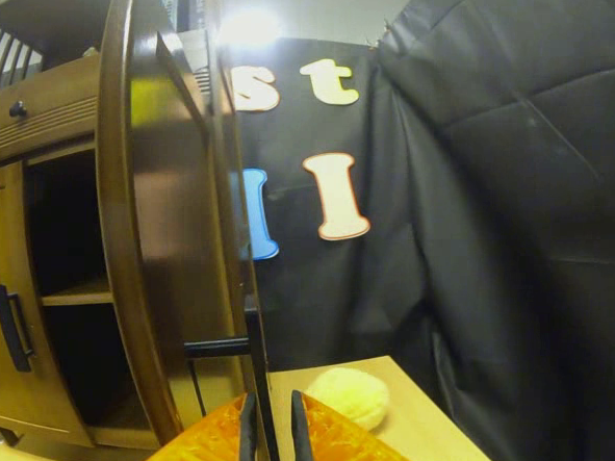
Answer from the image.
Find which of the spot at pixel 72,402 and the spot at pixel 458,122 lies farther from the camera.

the spot at pixel 458,122

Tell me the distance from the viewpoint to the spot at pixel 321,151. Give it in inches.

45.4 in

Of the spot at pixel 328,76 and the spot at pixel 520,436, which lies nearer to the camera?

the spot at pixel 520,436

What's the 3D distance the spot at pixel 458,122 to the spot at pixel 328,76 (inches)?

25.2 in

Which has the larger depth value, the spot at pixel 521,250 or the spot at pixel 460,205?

the spot at pixel 460,205

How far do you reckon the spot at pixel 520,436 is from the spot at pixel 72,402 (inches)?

38.8 in

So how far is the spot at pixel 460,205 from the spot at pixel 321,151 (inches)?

20.5 in

